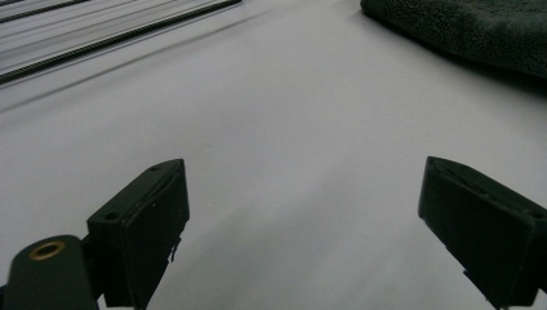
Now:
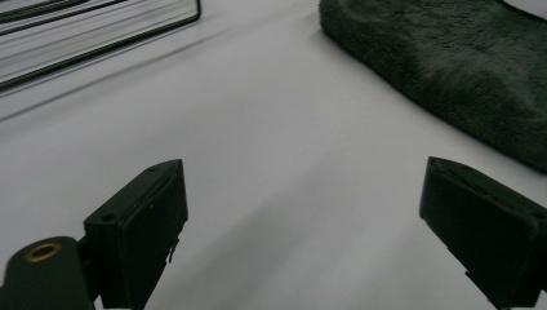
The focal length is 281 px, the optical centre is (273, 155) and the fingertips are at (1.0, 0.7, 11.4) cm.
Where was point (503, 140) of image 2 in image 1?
out of view
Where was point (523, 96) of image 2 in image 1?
out of view
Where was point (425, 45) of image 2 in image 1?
[477, 7]
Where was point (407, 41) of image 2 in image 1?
[458, 4]
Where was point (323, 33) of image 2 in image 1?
[364, 13]
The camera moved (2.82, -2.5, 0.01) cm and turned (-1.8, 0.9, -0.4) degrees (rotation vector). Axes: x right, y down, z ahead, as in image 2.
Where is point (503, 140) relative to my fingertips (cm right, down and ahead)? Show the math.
In image 1: out of view, so can't triangulate
Depth ≈ 17.6 cm
Right of the camera ≈ 14.6 cm
Down from the camera ≈ -1.0 cm
From the fingertips = (right, down, depth) − fingertips = (14.6, -1.0, 17.6) − (1.0, 0.7, 11.4) = (13.6, -1.7, 6.2) cm
Would closing now pinch that exact spot? no
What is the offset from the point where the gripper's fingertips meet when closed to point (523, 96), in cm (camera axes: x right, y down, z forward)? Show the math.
In image 1: out of view, so can't triangulate
Depth ≈ 17.7 cm
Right of the camera ≈ 15.9 cm
Down from the camera ≈ -3.8 cm
From the fingertips = (right, down, depth) − fingertips = (15.9, -3.8, 17.7) − (1.0, 0.7, 11.4) = (14.9, -4.5, 6.3) cm
Would closing now pinch that exact spot? no
